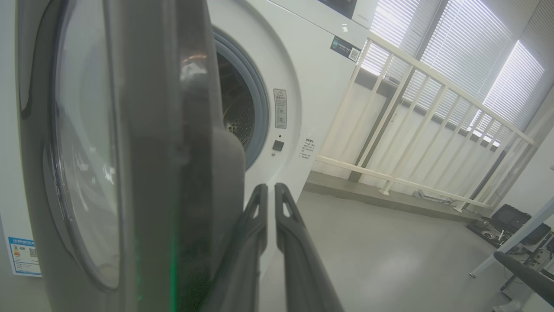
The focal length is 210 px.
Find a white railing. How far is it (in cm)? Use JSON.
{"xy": [508, 147], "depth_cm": 185.5}
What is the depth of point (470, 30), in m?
1.49
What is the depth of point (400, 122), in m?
1.59
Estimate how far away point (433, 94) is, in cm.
152.8
